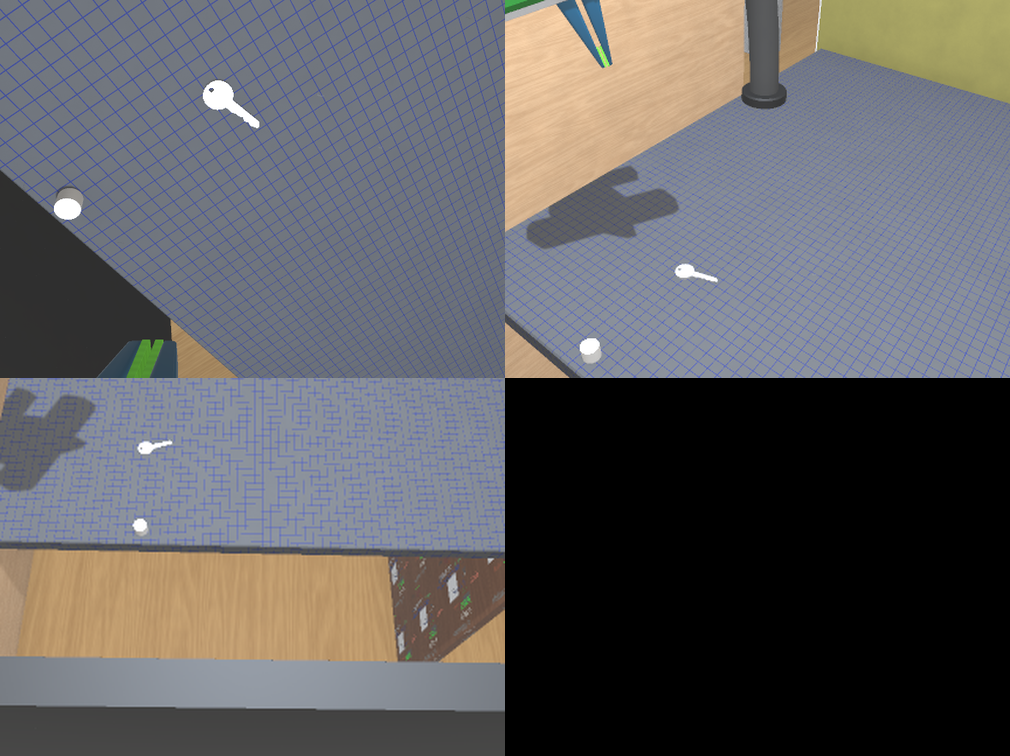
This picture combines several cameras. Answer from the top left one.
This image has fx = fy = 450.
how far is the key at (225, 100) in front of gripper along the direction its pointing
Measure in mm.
276mm
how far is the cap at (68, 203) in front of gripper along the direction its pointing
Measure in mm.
248mm
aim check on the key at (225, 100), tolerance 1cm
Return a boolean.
false
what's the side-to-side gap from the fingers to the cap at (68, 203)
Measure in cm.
13.2cm to the left
